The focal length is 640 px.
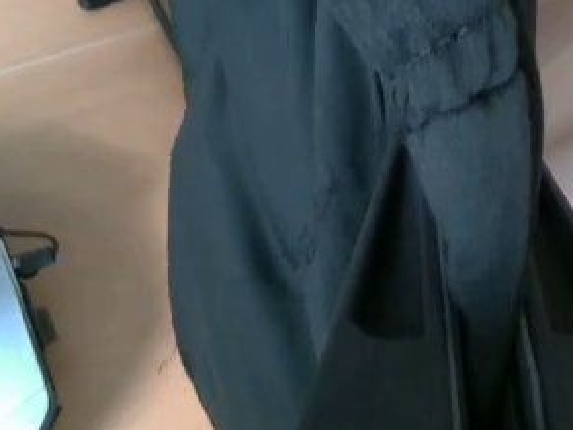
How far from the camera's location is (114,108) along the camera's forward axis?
4.043 feet

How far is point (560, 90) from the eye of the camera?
0.888m

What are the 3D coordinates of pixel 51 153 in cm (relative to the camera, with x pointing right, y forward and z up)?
(-40.3, 120.8, 11.2)

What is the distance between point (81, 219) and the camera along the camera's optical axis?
1.200 metres

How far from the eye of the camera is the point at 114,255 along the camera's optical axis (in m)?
1.197

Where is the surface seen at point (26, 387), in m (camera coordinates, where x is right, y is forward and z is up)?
(-0.319, 0.891, -0.216)

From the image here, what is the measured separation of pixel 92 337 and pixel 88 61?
49.4 centimetres

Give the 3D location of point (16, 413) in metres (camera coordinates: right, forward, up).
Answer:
(-0.326, 0.881, -0.244)

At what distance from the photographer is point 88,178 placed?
1.212 metres

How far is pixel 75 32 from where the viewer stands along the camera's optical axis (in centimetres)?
123.2

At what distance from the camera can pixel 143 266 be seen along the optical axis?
1.198 metres

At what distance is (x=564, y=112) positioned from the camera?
0.906 meters

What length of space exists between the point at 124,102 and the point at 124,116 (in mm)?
26

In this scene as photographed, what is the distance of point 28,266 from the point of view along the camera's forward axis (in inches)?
38.42
